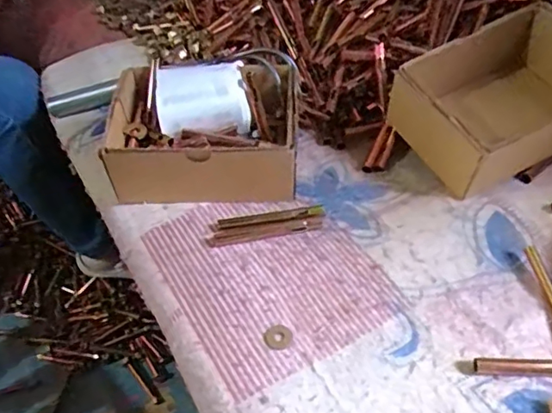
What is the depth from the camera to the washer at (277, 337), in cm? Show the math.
Edges: (262, 337), (292, 337)
True span across the view ~ 2.4 cm
Apparent span = 292 - 262 = 30 px
Focal length ~ 540 px
Depth = focal length * true span / apparent span = 540 * 2.4 / 30 = 43.2 cm
